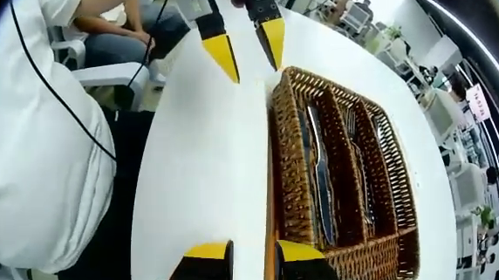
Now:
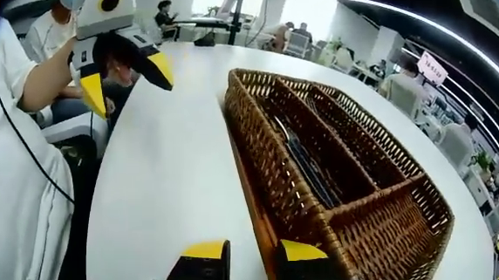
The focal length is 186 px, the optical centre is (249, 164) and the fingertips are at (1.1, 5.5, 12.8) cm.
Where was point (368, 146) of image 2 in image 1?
[381, 181]
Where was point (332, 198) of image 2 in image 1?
[333, 230]
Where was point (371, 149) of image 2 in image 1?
[381, 185]
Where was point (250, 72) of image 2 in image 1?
[305, 73]
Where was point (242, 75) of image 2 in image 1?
[296, 74]
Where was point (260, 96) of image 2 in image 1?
[306, 95]
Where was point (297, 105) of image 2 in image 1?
[335, 123]
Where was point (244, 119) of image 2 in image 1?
[285, 127]
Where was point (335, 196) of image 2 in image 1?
[335, 228]
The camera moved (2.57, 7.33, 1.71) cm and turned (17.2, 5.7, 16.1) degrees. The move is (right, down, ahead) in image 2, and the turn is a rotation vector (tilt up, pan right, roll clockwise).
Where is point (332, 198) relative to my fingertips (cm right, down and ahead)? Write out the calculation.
Same point in image 1: (333, 230)
Lens distortion: large, but it mostly cancels out here
With the camera's turn undone = (333, 230) rotated by (-17.2, -5.7, -16.1) degrees = (346, 269)
Shift in y = 269 - 198 = 71 px
Pixels from centre = 269 - 164 = 105 px
Depth = (focal length * move down - pixels from centre * move ahead) / shift = (186 * 7.33 - 105 * 1.71) / 71 = (1363.38 - 179.55) / 71 = 1183.83 / 71 = 16.7 cm
Right of the camera ≈ 8.1 cm
Down from the camera ≈ 3.4 cm
From the fingertips = (right, down, depth) - fingertips = (8.1, 3.4, 16.7) - (1.1, 5.5, 12.8) = (7.0, -2.1, 3.9) cm
Would closing now pinch that exact spot? no
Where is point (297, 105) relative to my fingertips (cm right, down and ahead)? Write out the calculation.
Same point in image 1: (335, 123)
Lens distortion: small
With the camera's turn undone = (335, 123) rotated by (-17.2, -5.7, -16.1) degrees = (305, 161)
Shift in y = 161 - 105 = 56 px
Pixels from centre = 161 - 164 = -3 px
Depth = (focal length * move down - pixels from centre * move ahead) / shift = (186 * 7.33 - (-3) * 1.71) / 56 = (1363.38 - (-5.13)) / 56 = 1368.51 / 56 = 24.4 cm
Right of the camera ≈ 6.7 cm
Down from the camera ≈ -8.1 cm
From the fingertips = (right, down, depth) - fingertips = (6.7, -8.1, 24.4) - (1.1, 5.5, 12.8) = (5.6, -13.6, 11.6) cm
Would closing now pinch that exact spot? no
